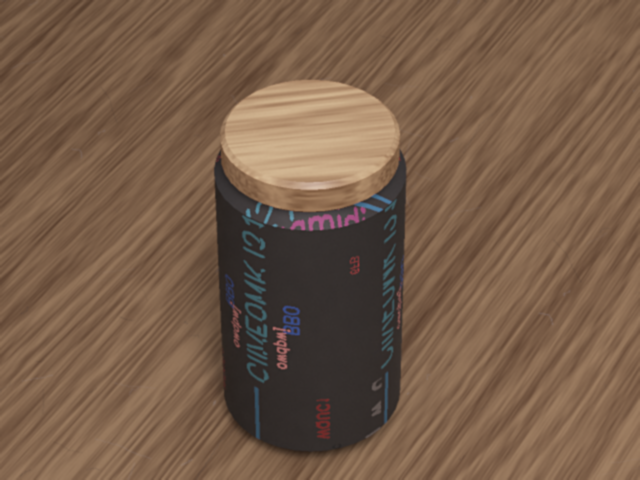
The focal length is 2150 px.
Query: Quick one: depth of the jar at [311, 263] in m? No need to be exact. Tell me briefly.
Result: The depth is 0.86 m.
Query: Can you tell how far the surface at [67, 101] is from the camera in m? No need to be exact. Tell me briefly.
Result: 1.13 m from the camera.
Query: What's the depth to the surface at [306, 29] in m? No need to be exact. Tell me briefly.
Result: About 1.18 m from the camera.
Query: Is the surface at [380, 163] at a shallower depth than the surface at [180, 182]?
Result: Yes
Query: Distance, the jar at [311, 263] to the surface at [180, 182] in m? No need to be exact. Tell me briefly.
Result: 0.23 m or so.
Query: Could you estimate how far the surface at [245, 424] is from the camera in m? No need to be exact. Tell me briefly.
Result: Looks like 0.93 m.
